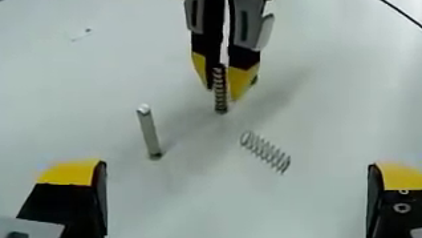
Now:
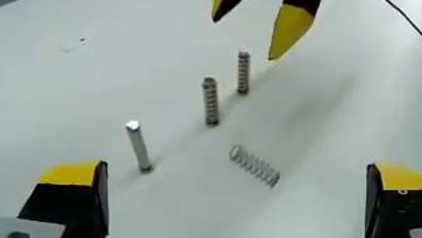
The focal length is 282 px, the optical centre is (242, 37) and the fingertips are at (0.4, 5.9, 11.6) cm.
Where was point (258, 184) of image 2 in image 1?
[268, 170]
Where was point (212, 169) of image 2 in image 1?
[222, 156]
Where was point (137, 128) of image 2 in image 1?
[147, 111]
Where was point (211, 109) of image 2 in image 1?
[220, 96]
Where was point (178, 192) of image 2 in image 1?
[188, 178]
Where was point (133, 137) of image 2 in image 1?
[143, 121]
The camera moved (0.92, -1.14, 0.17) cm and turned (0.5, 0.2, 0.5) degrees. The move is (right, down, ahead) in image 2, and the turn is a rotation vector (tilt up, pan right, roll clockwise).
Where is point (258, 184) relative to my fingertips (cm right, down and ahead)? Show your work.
Match in image 1: (268, 170)
Lens distortion: too large to triangulate
Estimated depth ≈ 22.9 cm
Right of the camera ≈ 1.4 cm
Down from the camera ≈ 13.2 cm
From the fingertips = (right, down, depth) − fingertips = (1.4, 13.2, 22.9) − (0.4, 5.9, 11.6) = (1.0, 7.3, 11.3) cm
Would the fingertips close on that exact spot? no
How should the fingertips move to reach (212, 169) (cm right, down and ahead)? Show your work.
Match in image 1: (222, 156)
Lens distortion: too large to triangulate
Estimated depth ≈ 24.5 cm
Right of the camera ≈ -2.8 cm
Down from the camera ≈ 12.5 cm
From the fingertips = (right, down, depth) − fingertips = (-2.8, 12.5, 24.5) − (0.4, 5.9, 11.6) = (-3.2, 6.6, 12.9) cm
Would the fingertips close on that exact spot? no
